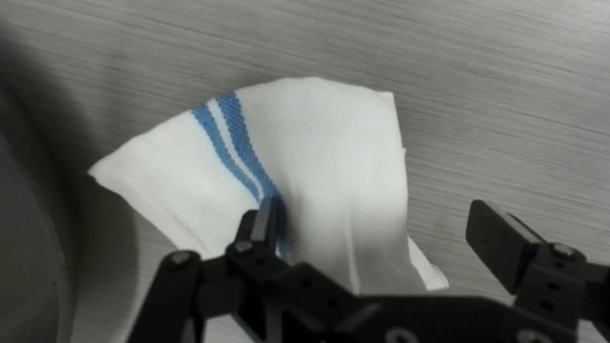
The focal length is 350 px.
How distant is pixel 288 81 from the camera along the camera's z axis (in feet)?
0.484

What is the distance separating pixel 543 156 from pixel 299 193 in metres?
0.136

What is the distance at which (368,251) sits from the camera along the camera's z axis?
6.01 inches

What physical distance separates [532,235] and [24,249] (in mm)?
286

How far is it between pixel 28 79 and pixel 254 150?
0.441 feet

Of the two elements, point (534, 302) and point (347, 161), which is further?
point (347, 161)

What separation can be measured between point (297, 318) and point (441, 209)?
0.469 ft

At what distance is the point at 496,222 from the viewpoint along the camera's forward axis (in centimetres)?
13.9

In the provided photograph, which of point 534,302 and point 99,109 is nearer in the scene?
point 534,302

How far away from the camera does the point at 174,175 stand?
16.8 centimetres

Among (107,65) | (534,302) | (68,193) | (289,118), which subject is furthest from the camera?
(68,193)

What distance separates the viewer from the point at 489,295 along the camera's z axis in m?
0.226

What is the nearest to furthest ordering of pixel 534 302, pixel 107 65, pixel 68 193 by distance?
pixel 534 302 < pixel 107 65 < pixel 68 193

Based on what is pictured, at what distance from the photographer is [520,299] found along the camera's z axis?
87mm

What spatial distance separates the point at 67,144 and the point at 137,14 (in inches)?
3.40

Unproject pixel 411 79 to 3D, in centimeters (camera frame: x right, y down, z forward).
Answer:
(5.3, -4.7, 17.4)

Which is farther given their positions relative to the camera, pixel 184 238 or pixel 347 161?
pixel 184 238

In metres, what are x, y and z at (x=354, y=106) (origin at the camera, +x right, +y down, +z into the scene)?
(0.020, -0.028, 0.146)

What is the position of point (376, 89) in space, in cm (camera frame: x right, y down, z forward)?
(3.5, -4.2, 17.7)

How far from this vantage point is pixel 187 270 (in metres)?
0.100

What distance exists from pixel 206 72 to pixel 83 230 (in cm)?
13.4

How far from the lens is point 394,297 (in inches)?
3.79

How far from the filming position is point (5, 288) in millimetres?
243
